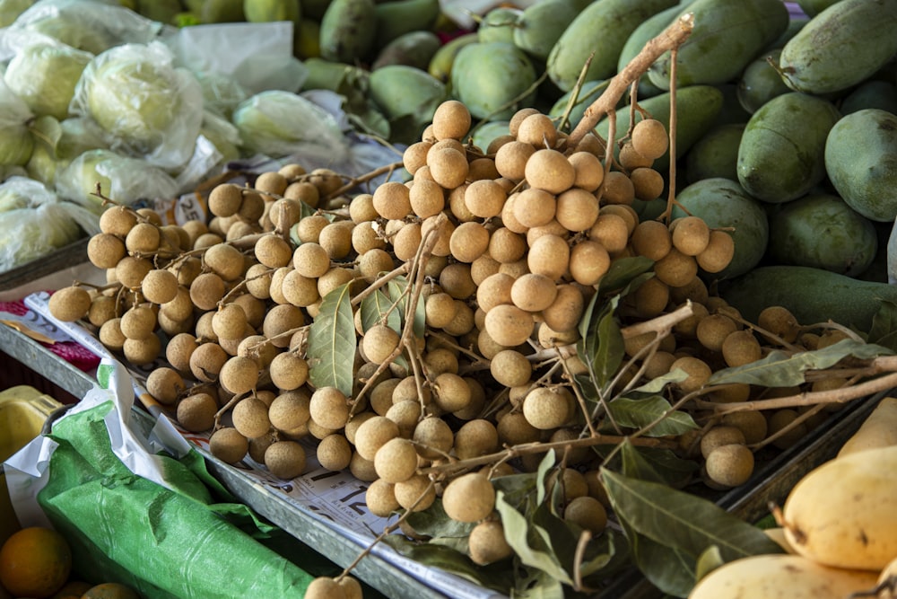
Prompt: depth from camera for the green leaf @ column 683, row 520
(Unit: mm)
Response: 573 millimeters.

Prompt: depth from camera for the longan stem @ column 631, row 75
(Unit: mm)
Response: 643 millimeters.

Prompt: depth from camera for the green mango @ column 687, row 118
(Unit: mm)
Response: 894 millimeters.

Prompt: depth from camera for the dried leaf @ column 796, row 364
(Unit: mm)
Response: 633 millimeters.

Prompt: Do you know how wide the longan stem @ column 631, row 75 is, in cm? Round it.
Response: 1 centimeter.

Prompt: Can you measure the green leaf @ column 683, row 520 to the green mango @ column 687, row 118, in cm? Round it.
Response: 40 centimeters.

